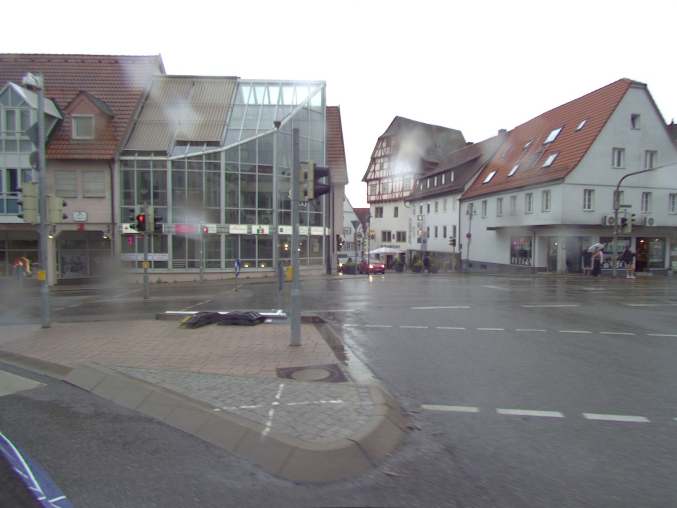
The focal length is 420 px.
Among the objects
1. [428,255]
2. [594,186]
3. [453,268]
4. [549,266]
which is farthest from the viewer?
[428,255]

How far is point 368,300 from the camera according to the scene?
12.8 meters

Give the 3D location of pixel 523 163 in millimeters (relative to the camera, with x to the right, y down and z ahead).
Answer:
(14062, -6665, 31393)

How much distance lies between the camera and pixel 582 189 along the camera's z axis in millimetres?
25237

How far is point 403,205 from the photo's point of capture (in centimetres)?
5954

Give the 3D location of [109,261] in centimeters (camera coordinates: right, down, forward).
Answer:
(-1399, 47, 2655)

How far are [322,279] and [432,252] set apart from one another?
22.2 metres

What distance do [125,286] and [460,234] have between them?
87.9 feet

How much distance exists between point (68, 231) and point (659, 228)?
33.7 metres

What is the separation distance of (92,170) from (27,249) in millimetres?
12673

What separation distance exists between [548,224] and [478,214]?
8481mm

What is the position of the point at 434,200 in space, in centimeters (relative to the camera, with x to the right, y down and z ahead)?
(997, -538, 4301)

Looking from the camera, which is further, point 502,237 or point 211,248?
point 502,237

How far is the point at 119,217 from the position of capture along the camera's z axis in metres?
22.2

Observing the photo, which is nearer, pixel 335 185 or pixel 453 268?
pixel 335 185

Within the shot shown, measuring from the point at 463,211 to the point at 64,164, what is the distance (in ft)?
95.5

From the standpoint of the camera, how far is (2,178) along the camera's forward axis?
70.0 ft

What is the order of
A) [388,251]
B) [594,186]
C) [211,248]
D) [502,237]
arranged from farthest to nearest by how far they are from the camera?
[388,251], [502,237], [594,186], [211,248]

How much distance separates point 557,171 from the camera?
25951 millimetres

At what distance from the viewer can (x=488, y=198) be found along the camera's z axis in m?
32.8

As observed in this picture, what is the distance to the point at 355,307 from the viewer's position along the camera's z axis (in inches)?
439

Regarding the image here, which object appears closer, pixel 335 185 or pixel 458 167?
pixel 335 185

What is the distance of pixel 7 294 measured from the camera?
20.6m
